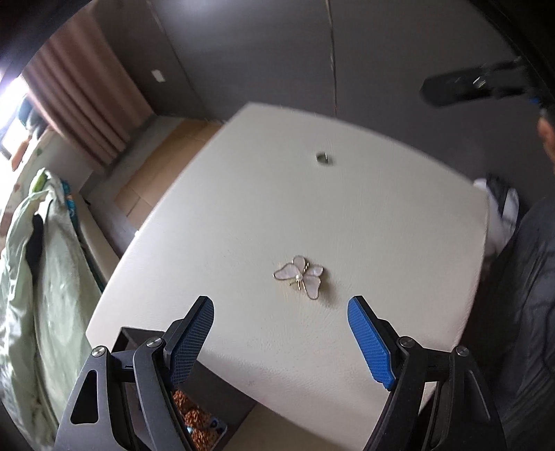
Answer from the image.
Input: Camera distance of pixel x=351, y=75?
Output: Somewhere near 41.4 cm.
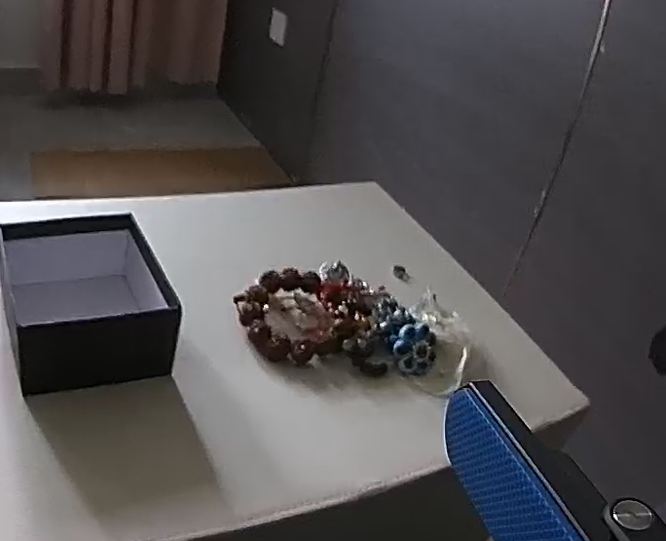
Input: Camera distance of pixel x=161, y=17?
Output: Somewhere near 168.4 cm.
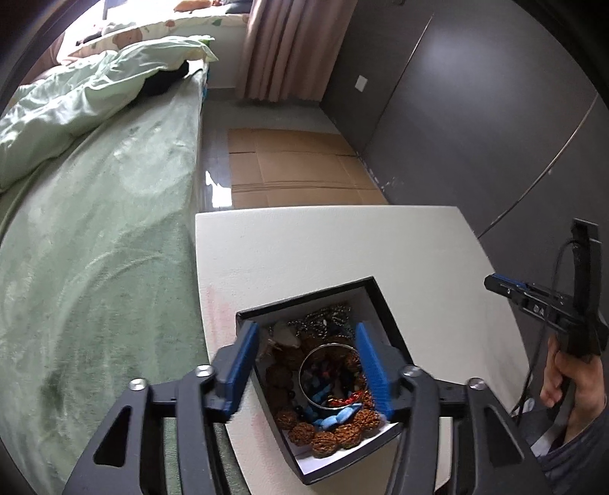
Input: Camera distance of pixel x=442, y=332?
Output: Somewhere near 22.7 cm.
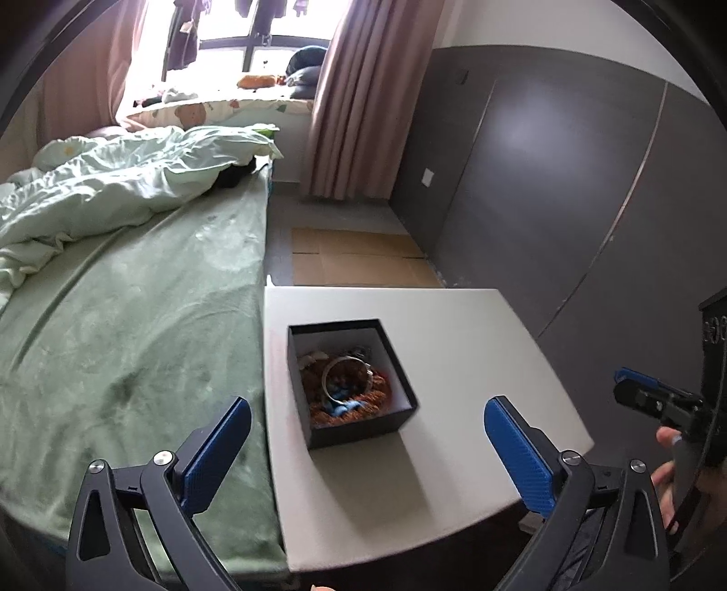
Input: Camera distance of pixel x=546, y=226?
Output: Somewhere near 70.1 cm.
